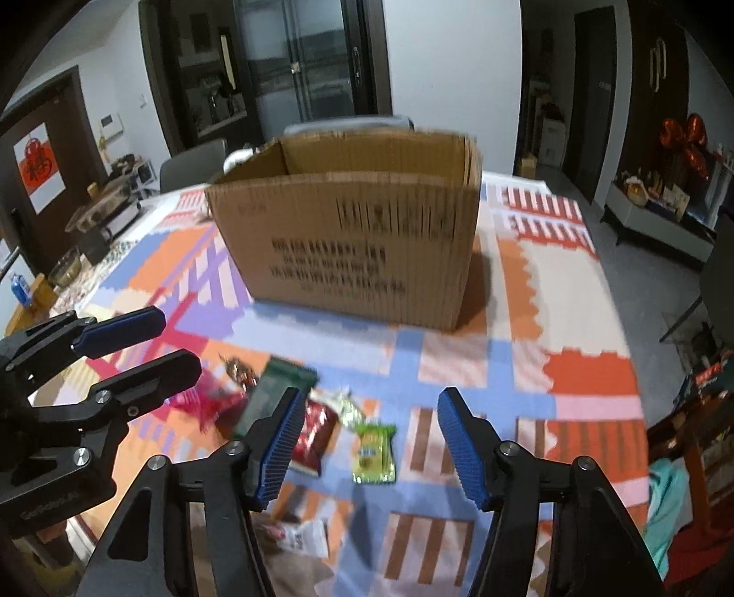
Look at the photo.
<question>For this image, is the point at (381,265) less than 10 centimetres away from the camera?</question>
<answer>no</answer>
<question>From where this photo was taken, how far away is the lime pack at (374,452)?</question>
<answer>18.9 centimetres</answer>
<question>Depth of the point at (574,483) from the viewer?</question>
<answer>5.7 centimetres</answer>
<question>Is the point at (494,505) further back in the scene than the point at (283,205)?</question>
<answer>no</answer>
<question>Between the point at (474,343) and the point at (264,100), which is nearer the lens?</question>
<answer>the point at (474,343)</answer>
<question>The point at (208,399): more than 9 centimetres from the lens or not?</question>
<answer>yes</answer>
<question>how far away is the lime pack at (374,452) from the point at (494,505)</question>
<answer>13.9 centimetres</answer>
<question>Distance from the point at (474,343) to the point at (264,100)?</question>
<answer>173.8 centimetres</answer>
